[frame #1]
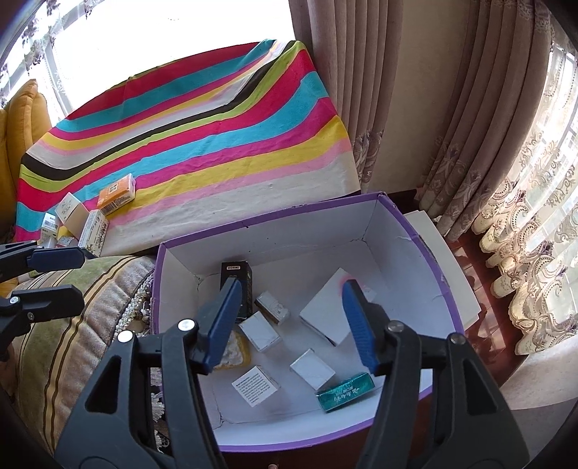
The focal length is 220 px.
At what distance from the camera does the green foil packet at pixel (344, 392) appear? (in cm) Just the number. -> 20.1
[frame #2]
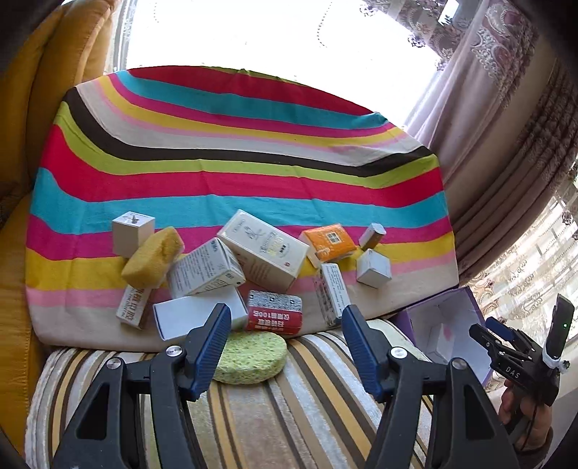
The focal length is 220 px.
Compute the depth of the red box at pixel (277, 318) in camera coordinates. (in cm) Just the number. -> 21.4
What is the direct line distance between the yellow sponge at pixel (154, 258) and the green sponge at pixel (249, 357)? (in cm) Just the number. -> 11.9
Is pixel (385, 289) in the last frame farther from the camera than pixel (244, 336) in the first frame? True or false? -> True
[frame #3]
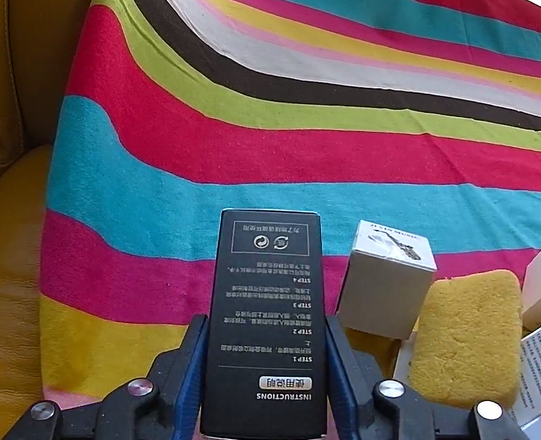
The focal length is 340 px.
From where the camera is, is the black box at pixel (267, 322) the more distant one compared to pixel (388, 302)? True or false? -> False
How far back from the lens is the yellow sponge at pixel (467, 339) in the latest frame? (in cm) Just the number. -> 11.4
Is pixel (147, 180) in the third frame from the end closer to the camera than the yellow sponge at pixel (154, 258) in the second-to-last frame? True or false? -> False
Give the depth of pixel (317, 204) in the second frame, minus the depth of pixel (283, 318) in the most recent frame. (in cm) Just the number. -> 28.9
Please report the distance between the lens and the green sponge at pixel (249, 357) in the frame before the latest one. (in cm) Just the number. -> 16.2
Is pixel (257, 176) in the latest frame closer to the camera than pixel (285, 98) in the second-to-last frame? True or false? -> True
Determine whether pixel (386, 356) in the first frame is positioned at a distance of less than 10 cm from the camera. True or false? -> True
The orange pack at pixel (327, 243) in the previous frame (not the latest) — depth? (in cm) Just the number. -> 30.1
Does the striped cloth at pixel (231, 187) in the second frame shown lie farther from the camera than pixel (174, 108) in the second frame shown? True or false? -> False
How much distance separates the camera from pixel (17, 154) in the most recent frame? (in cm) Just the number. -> 24.4
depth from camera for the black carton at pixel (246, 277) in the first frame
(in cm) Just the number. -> 29.0
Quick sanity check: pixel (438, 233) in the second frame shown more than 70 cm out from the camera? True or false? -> False
